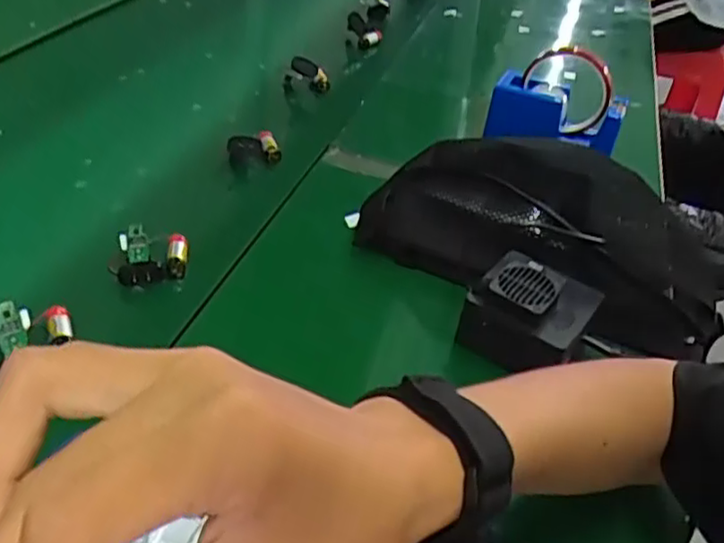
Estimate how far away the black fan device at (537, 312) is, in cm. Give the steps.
Opposite edges: (469, 289), (579, 343)
Actual size ≈ 8.7 cm
Size in pixels = √((579 - 469)² + (343 - 289)²) = 123 px
Focal length ≈ 670 px
Distance = focal length · actual size / size in pixels = 670 · 8.7 / 123 = 47.4 cm
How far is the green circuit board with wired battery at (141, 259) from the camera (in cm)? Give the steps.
Opposite edges: (109, 267), (187, 266)
Actual size ≈ 6.1 cm
Size in pixels = √((187 - 109)² + (267 - 266)²) = 78 px
Distance = focal length · actual size / size in pixels = 670 · 6.1 / 78 = 52.4 cm
